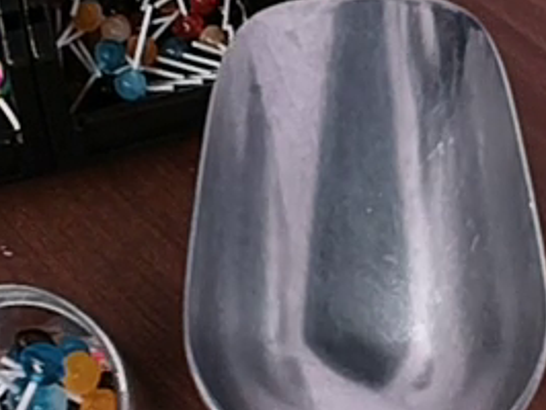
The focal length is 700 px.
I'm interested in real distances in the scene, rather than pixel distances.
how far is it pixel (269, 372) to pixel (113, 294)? 206 millimeters
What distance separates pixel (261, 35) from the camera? 140 millimeters
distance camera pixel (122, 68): 305 millimeters
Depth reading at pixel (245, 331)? 114 millimeters
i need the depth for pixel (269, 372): 112 millimeters
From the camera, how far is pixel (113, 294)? 305 millimeters
